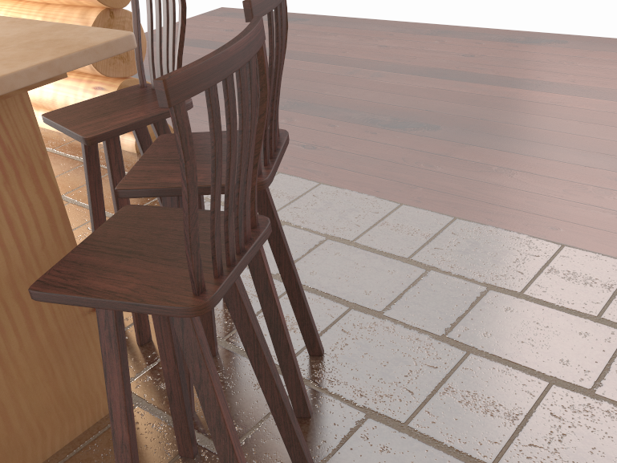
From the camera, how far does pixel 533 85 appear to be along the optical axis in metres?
4.73

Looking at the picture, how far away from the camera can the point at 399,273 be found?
9.70 feet

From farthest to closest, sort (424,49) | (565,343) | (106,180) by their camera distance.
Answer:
1. (424,49)
2. (106,180)
3. (565,343)

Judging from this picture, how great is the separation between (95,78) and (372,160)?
181 centimetres

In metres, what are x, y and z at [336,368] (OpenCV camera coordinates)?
(0.10, 0.48, 2.49)

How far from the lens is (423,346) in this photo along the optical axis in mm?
2532

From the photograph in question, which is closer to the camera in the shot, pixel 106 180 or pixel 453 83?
pixel 106 180

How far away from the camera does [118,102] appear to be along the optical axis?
2.60m

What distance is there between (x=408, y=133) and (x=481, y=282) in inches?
64.0

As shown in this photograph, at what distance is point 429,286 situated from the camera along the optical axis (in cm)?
285

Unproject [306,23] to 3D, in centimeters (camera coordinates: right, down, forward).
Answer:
(-1, -204, 696)

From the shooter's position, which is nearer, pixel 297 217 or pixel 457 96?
pixel 297 217

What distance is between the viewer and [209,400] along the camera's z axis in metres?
1.62

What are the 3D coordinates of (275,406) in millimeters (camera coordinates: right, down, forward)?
(-88, 471, 1922)

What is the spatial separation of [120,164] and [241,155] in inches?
47.1

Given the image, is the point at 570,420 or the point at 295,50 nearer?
the point at 570,420

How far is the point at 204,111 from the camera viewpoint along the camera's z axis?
16.5 ft

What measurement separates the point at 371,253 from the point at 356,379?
0.82m

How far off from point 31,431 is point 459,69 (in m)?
4.00

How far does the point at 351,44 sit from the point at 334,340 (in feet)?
13.3

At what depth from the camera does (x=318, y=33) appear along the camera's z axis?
21.6 feet

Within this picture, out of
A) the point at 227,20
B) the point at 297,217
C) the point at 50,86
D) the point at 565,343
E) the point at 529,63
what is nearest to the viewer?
the point at 565,343

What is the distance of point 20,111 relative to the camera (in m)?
1.94
